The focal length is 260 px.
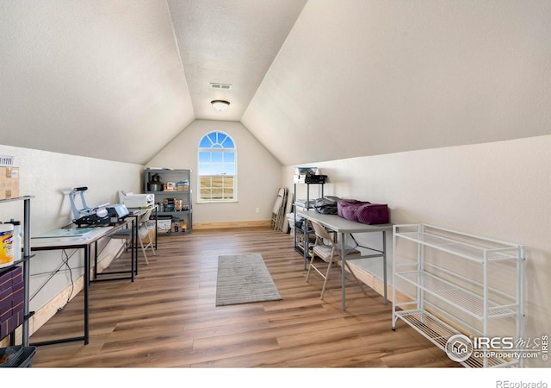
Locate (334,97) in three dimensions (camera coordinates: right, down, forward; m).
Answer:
(0.62, -1.02, 2.71)

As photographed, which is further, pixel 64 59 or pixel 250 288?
pixel 250 288

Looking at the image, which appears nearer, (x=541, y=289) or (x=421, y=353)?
(x=541, y=289)

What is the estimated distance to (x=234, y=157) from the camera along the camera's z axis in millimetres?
6617

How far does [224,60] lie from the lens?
302 centimetres

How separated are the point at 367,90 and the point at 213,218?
16.8 ft

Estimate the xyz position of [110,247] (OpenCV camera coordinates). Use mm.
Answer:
(-2563, 823, 3977)

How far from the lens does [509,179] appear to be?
1.70m

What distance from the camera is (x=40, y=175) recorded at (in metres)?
2.38

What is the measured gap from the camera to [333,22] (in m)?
1.96

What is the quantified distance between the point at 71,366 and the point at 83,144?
2.24 m

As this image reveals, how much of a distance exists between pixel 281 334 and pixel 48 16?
2.65 m

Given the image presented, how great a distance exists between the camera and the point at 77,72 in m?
1.93

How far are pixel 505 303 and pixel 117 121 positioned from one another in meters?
4.07

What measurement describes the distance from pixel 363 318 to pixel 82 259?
3.29 meters

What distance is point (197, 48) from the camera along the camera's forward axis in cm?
274

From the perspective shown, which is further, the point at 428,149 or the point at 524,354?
the point at 428,149

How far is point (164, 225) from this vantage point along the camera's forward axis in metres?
5.69

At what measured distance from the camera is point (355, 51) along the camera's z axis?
202 cm

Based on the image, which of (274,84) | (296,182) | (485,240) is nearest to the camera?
(485,240)

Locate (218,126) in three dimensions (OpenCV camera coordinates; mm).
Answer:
(-1429, -1686, 6383)

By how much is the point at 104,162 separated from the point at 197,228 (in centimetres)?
291

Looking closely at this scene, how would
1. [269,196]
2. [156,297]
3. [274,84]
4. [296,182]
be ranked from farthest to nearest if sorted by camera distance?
[269,196]
[296,182]
[274,84]
[156,297]
